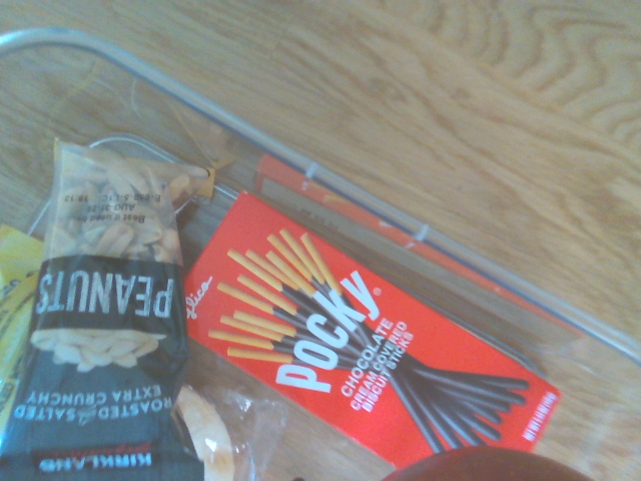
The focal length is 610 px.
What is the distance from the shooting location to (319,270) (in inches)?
9.33

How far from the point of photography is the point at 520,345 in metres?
0.259

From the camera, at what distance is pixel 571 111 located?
0.868ft

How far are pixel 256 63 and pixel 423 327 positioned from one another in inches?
5.10

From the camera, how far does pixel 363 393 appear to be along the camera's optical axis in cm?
23.5

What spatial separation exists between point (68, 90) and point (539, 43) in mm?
200

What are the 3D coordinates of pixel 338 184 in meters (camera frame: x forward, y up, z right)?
(0.258, 0.021, 0.007)

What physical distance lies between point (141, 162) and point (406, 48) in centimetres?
12.1

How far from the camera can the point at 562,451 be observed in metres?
0.260

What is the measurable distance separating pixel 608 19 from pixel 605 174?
68 mm

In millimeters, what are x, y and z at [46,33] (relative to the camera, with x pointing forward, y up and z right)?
(252, 83, -113)

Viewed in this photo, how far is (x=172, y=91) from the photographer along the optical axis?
0.838 feet

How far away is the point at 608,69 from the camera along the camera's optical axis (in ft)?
0.873

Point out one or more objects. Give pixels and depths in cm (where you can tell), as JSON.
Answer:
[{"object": "red Pocky box", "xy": [370, 360], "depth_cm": 23.6}, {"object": "peanut bag", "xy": [106, 332], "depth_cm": 20.4}, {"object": "dark red curve", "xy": [482, 465]}, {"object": "clear plastic container", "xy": [421, 233]}]

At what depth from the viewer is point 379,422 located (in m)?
0.235
